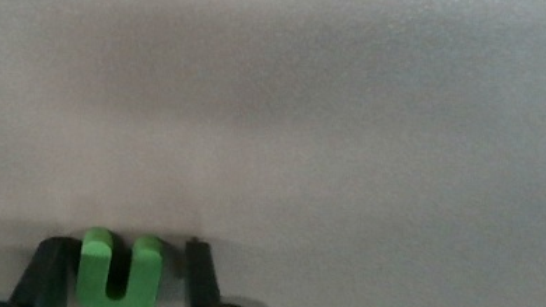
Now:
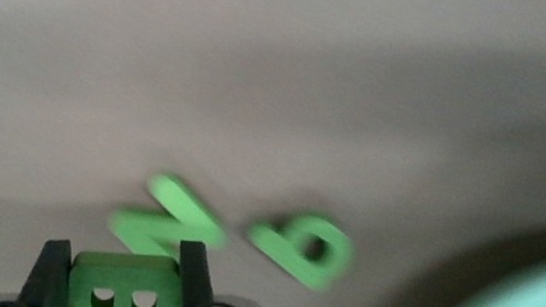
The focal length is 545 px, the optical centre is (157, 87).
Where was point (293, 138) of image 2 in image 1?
out of view
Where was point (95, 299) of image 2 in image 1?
moved
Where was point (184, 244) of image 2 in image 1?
on the gripper
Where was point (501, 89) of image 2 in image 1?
out of view
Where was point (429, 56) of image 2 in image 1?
out of view
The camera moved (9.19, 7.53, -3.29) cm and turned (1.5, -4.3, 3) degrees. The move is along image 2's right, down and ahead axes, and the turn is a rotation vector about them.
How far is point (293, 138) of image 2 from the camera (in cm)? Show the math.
Match in image 1: out of view, so can't triangulate
Depth: about 19.4 cm
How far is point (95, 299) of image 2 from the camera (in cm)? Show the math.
Match in image 1: it moved, so can't triangulate
Depth: about 15.3 cm
